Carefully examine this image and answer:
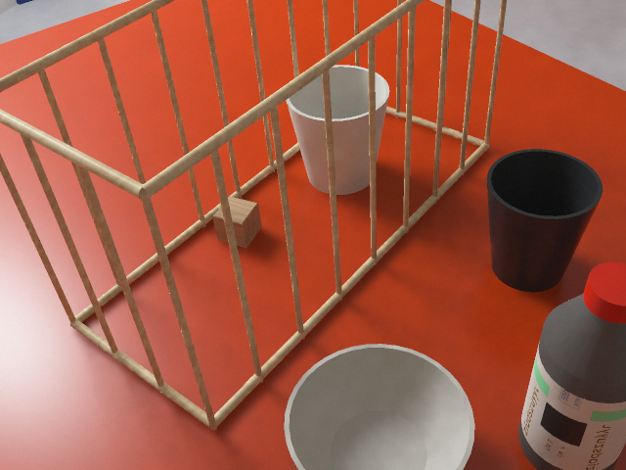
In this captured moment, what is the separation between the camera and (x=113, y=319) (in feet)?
1.810

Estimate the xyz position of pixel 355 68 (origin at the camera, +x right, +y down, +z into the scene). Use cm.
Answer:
(3.8, -15.0, 63.3)

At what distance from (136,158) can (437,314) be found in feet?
0.837

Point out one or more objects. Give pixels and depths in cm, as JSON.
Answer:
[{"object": "block", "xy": [242, 221], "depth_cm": 58.3}, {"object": "cup", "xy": [533, 238], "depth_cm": 49.5}]

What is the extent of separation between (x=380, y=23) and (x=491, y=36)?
1.467 feet

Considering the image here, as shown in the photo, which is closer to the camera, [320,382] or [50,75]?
[320,382]

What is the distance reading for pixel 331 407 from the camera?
465 millimetres

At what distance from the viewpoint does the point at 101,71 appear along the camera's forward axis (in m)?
0.841

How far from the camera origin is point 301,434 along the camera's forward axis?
1.447 feet

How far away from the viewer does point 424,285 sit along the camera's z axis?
55.6 centimetres

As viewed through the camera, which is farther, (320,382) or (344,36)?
(344,36)

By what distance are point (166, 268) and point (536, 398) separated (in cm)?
22.3

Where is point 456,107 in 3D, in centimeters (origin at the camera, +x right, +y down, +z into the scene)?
(14.9, -13.3, 73.6)

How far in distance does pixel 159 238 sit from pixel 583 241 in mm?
375

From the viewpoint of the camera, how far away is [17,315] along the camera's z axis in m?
0.562

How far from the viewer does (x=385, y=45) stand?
0.841 meters

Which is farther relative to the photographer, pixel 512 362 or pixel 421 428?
pixel 512 362

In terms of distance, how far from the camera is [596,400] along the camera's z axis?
369mm
